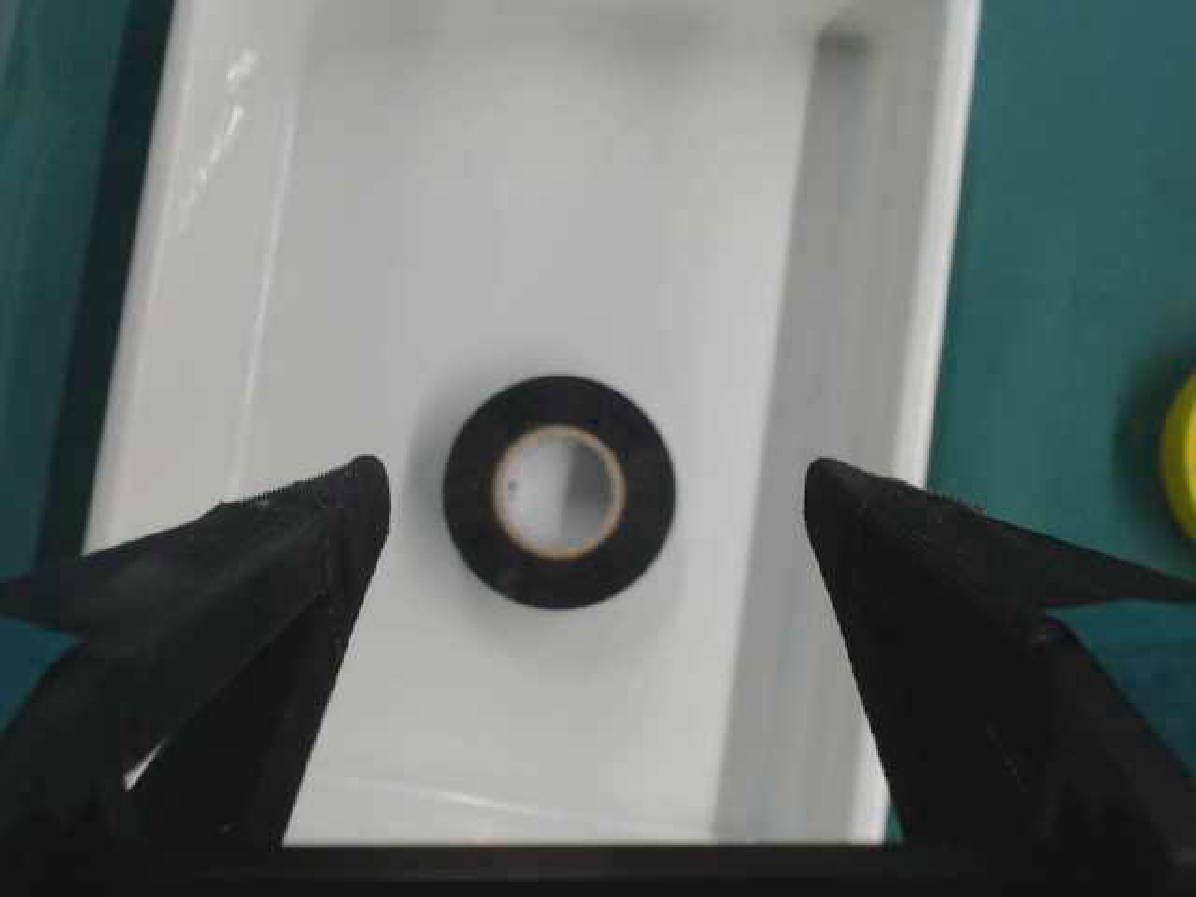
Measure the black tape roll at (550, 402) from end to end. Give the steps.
True span ~ 6.6 cm
Edges: (558, 376), (558, 608)
Apparent span = 608 - 376 = 232 px
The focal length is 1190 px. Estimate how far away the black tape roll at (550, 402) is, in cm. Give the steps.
Distance from the camera = focal length * true span / apparent span = 1190 * 6.6 / 232 = 33.9 cm
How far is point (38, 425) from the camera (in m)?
0.367
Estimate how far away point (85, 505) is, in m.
0.364
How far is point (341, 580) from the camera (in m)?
0.146
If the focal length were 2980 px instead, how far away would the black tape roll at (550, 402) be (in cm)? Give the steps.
Distance from the camera = focal length * true span / apparent span = 2980 * 6.6 / 232 = 84.8 cm
